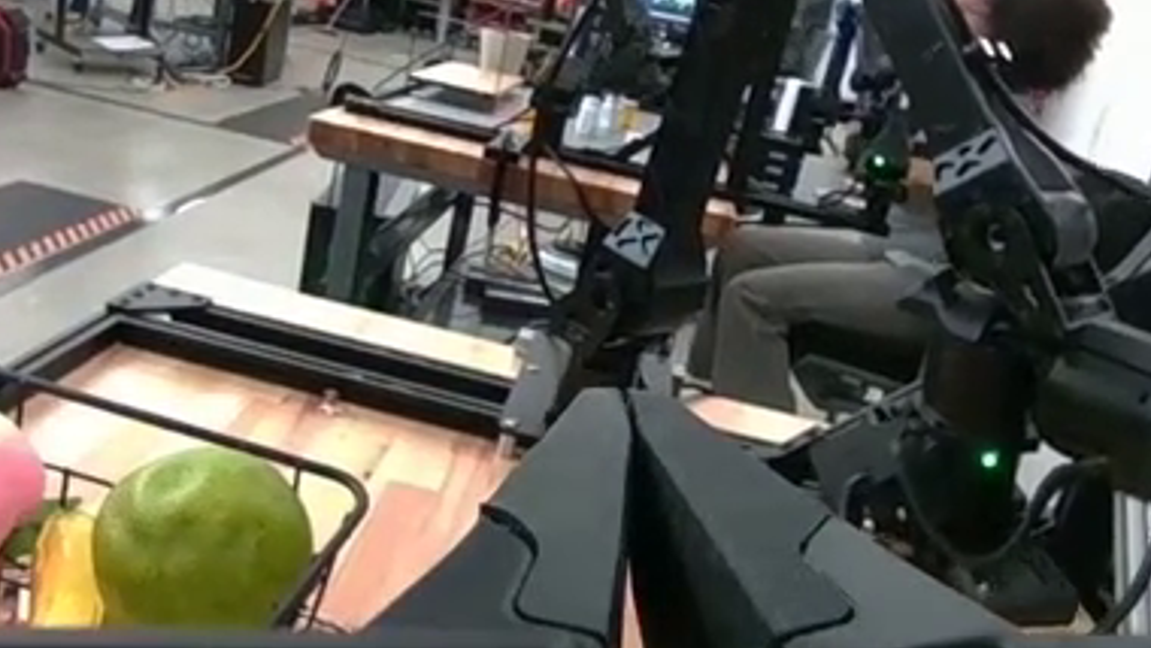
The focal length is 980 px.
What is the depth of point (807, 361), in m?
2.17
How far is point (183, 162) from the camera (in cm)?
414.5
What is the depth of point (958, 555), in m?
0.56
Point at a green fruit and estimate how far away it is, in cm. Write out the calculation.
Position in the image: (204, 543)
Edges: (95, 535), (310, 535)
Size in the image = 310 - 95 = 215 px
Actual size ≈ 6.9 cm
Depth = focal length · actual size / size in the image = 980 · 6.9 / 215 = 31.5 cm
